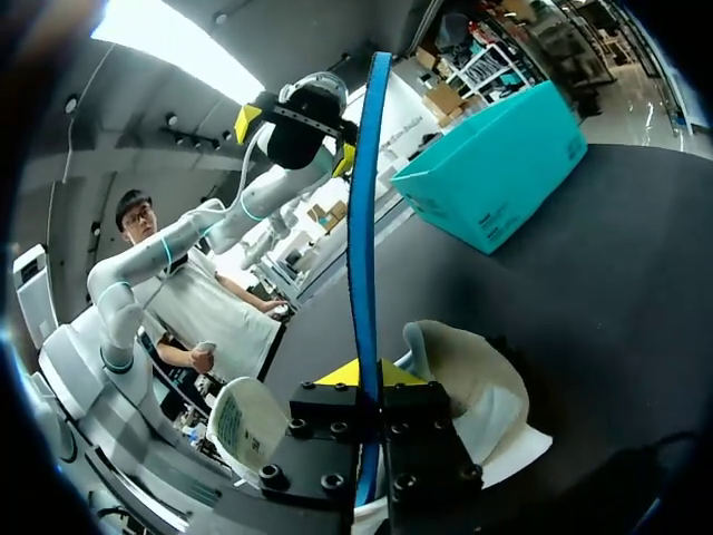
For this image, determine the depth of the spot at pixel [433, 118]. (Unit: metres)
3.76

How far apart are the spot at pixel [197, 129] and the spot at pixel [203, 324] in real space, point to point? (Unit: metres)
3.30

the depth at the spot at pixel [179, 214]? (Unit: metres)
3.55

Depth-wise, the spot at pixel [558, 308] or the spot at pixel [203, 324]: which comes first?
spot at pixel [558, 308]

